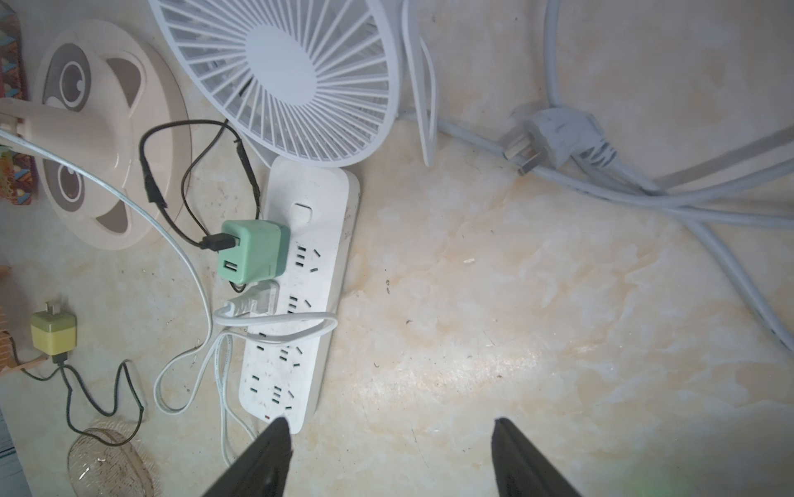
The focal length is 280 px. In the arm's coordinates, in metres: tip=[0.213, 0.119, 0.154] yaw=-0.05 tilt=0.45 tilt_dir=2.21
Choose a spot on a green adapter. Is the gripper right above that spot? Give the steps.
Green adapter: at (251, 254)
Going straight down, the gripper lands at: (444, 303)
Gap right in the image ≈ -0.125 m
Gap up in the image ≈ 0.041 m
Image right, in the arm's axes = (cos(yaw), sin(yaw)) = (cos(-0.05), sin(-0.05)) = (0.999, -0.050)
Image up, in the arm's axes = (-sin(yaw), cos(yaw)) = (0.050, 0.999)
Move = gap right × image right + gap up × image up = -0.125 × (0.999, -0.050) + 0.041 × (0.050, 0.999) = (-0.123, 0.047) m
Goal = tip + move = (0.213, 0.119) + (-0.123, 0.047) = (0.090, 0.166) m
Length of the move = √((-0.123)² + 0.047²) = 0.132 m
Lined up (within 0.02 m)? 0.132 ≥ 0.02, so no
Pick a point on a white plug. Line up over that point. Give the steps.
White plug: at (257, 301)
Going straight down, the gripper lands at: (444, 303)
Gap right in the image ≈ -0.140 m
Gap up in the image ≈ 0.003 m
Image right, in the arm's axes = (cos(yaw), sin(yaw)) = (cos(-0.05), sin(-0.05)) = (0.999, -0.050)
Image up, in the arm's axes = (-sin(yaw), cos(yaw)) = (0.050, 0.999)
Move = gap right × image right + gap up × image up = -0.140 × (0.999, -0.050) + 0.003 × (0.050, 0.999) = (-0.140, 0.010) m
Goal = tip + move = (0.213, 0.119) + (-0.140, 0.010) = (0.073, 0.129) m
Length of the move = √((-0.140)² + 0.010²) = 0.140 m
Lined up to begin with (within 0.02 m)? 0.140 ≥ 0.02, so no
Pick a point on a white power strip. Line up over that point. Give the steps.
White power strip: at (296, 301)
Going straight down, the gripper lands at: (444, 303)
Gap right in the image ≈ -0.120 m
Gap up in the image ≈ -0.001 m
Image right, in the arm's axes = (cos(yaw), sin(yaw)) = (cos(-0.05), sin(-0.05)) = (0.999, -0.050)
Image up, in the arm's axes = (-sin(yaw), cos(yaw)) = (0.050, 0.999)
Move = gap right × image right + gap up × image up = -0.120 × (0.999, -0.050) + (-0.001) × (0.050, 0.999) = (-0.120, 0.005) m
Goal = tip + move = (0.213, 0.119) + (-0.120, 0.005) = (0.093, 0.124) m
Length of the move = √((-0.120)² + 0.005²) = 0.120 m
Lined up to begin with (within 0.02 m)? 0.120 ≥ 0.02, so no
